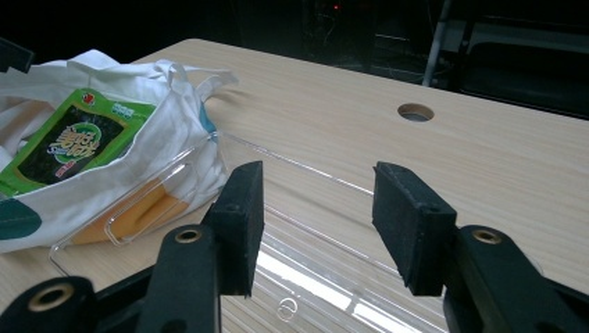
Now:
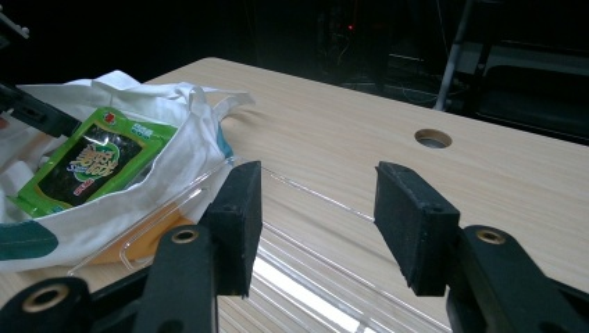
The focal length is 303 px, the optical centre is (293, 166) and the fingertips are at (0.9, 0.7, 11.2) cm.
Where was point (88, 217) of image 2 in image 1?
[70, 193]
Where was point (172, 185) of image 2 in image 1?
[155, 160]
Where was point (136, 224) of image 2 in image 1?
[120, 199]
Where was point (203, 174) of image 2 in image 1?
[186, 149]
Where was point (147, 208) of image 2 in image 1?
[131, 184]
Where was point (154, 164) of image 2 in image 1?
[135, 139]
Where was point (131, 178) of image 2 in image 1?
[113, 157]
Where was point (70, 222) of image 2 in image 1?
[52, 199]
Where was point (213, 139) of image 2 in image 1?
[195, 116]
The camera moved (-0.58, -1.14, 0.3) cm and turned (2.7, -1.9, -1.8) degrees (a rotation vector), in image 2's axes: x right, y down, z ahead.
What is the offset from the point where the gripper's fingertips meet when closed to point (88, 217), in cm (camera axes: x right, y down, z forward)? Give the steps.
Same point in image 1: (70, 193)
Lens distortion: small
Without the rotation = (70, 193) rotated by (-2.7, 1.9, 1.8) degrees = (83, 200)
Shift in y = 200 − 217 = -17 px
Pixels from centre = 200 − 166 = 34 px
Depth = (focal length × move down − pixels from centre × move ahead) ÷ shift = (303 × (-1.14) − 34 × 0.3) ÷ (-17) = (-345.42 − 10.2) ÷ (-17) = -355.62 ÷ (-17) = 20.9 cm
Right of the camera ≈ -14.3 cm
Down from the camera ≈ 3.6 cm
Offset = (right, down, depth) − fingertips = (-14.3, 3.6, 20.9) − (0.9, 0.7, 11.2) = (-15.2, 2.9, 9.7) cm
Between the fingers? no
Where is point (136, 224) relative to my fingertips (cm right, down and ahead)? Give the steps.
Same point in image 1: (120, 199)
Lens distortion: small
Without the rotation = (120, 199) rotated by (-2.7, 1.9, 1.8) degrees = (131, 208)
Shift in y = 208 − 224 = -16 px
Pixels from centre = 208 − 166 = 42 px
Depth = (focal length × move down − pixels from centre × move ahead) ÷ shift = (303 × (-1.14) − 42 × 0.3) ÷ (-16) = (-345.42 − 12.6) ÷ (-16) = -358.02 ÷ (-16) = 22.4 cm
Right of the camera = (x − centre x) × depth ÷ focal length = (136 − 293) × 22.4 ÷ 303 = -11.6 cm
Down from the camera = (y − centre y) × depth ÷ focal length = (224 − 166) × 22.4 ÷ 303 = 4.3 cm
Offset = (right, down, depth) − fingertips = (-11.6, 4.3, 22.4) − (0.9, 0.7, 11.2) = (-12.5, 3.6, 11.2) cm
Between the fingers? no
